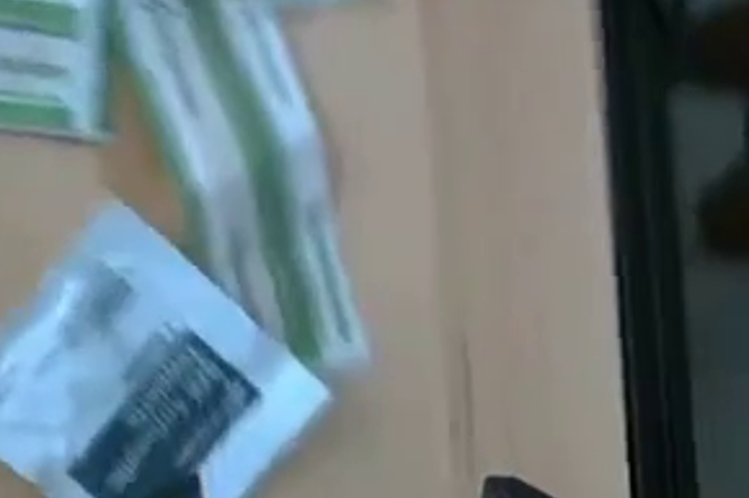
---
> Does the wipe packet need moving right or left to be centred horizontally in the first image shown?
right
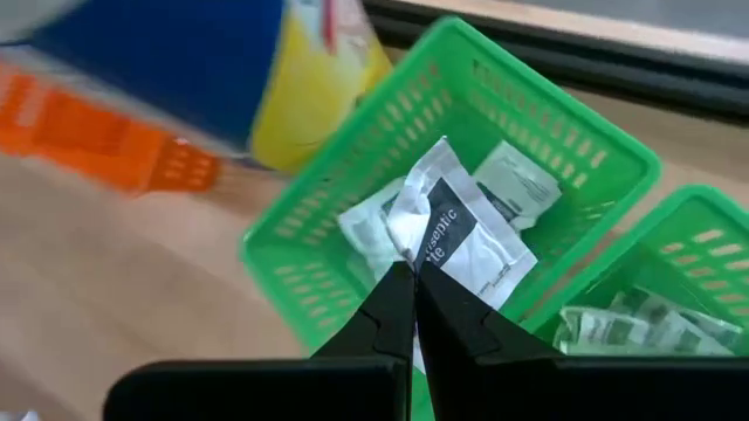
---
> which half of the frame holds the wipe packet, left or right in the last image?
right
